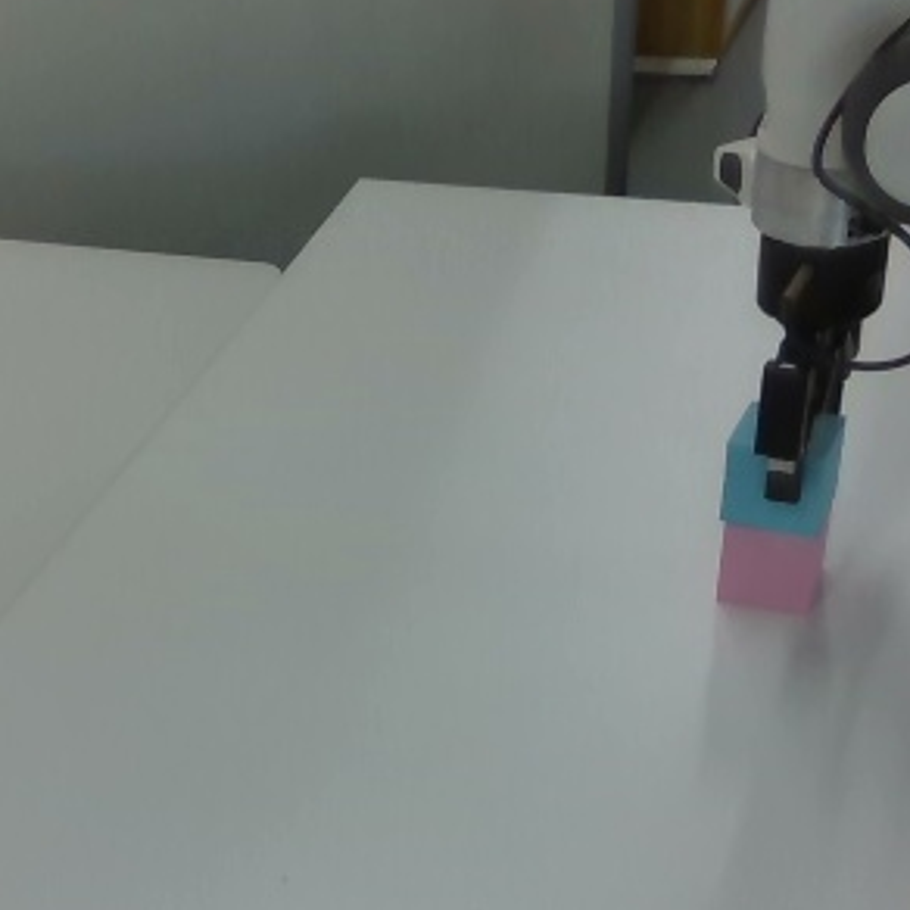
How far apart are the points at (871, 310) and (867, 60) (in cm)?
16.1
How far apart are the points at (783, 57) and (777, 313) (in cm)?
15.8
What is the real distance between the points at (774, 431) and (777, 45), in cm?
23.5
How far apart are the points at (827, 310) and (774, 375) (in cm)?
4.9
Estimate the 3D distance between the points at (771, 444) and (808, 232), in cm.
13.1
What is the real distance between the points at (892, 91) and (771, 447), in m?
0.259
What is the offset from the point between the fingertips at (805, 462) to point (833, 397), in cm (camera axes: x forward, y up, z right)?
1.1, 4.5, 2.2
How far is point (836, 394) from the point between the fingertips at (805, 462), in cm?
5.3
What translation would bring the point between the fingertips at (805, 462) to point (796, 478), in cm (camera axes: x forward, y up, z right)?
-4.8, -1.6, -2.0
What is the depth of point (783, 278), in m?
1.142
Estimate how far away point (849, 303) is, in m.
1.137
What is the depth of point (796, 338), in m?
1.156
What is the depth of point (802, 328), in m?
1.151
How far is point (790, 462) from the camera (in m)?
1.187
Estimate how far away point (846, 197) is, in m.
1.089
